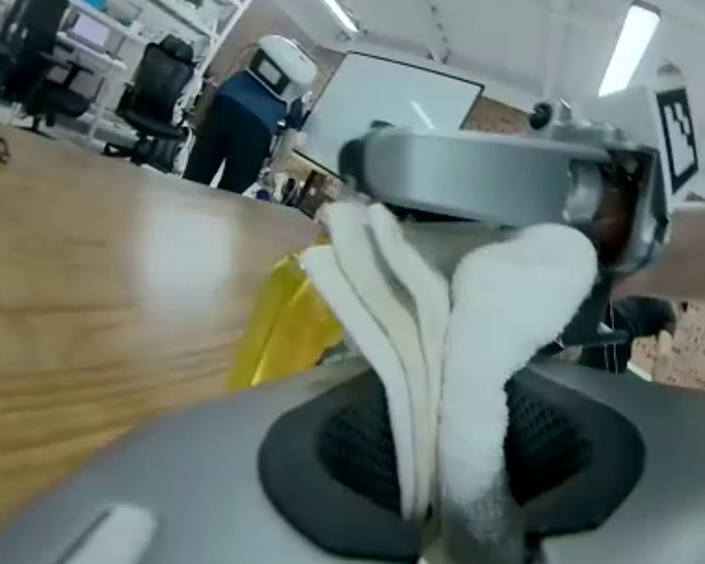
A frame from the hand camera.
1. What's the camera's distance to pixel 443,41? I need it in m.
around 2.502 meters
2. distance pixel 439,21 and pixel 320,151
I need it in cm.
around 230.7 centimeters
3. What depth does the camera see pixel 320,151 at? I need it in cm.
around 182.7 centimeters
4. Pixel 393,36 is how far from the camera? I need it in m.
around 3.052 meters
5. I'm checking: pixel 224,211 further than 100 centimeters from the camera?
no
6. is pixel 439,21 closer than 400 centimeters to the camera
yes
